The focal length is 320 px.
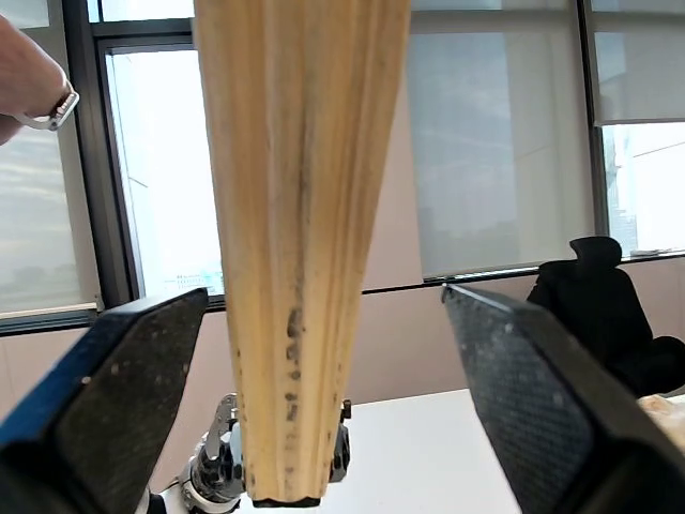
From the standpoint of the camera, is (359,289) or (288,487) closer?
(359,289)

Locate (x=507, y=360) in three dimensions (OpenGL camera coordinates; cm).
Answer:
(3.7, -1.8, -6.9)

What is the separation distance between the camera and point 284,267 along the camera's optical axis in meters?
0.081

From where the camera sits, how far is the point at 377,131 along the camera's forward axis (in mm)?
73

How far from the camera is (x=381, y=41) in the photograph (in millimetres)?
64

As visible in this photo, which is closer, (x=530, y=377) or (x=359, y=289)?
(x=530, y=377)

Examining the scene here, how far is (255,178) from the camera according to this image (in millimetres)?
74

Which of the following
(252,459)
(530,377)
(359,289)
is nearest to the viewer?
(530,377)

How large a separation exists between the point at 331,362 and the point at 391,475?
2.002ft

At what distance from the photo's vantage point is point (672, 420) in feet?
1.939

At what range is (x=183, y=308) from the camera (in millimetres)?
87

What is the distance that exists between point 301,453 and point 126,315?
7.5 centimetres

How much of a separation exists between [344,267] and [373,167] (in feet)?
0.083

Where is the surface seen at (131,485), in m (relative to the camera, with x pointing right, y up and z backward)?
(-0.042, -0.043, -0.067)

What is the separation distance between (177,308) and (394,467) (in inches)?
25.85

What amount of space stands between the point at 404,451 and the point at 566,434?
69.9 centimetres

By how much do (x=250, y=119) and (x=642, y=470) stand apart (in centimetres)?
8.8

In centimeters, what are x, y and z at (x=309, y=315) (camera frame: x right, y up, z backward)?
(-0.7, -1.1, -8.6)

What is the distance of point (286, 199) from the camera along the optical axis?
0.250ft

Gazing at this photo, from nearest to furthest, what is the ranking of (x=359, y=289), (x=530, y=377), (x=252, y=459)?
(x=530, y=377) → (x=359, y=289) → (x=252, y=459)

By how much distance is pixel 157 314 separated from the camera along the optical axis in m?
0.075

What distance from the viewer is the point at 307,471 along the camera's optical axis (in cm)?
11.9

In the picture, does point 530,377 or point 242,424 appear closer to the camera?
point 530,377
